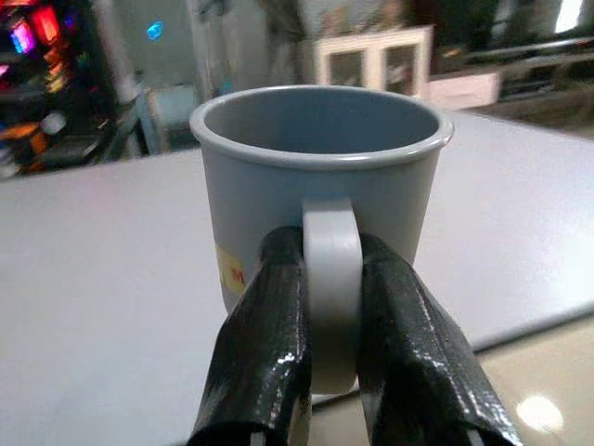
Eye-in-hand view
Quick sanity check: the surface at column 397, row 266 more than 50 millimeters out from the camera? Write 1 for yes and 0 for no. 1
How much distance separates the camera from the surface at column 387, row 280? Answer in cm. The depth is 6.8 centimeters.
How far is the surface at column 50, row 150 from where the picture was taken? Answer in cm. That's 84.7 centimeters.
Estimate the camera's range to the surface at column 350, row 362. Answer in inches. Depth: 3.1 inches.
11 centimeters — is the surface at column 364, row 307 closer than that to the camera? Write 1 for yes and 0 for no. 1
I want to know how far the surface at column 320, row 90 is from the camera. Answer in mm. Maybe 146 millimeters.
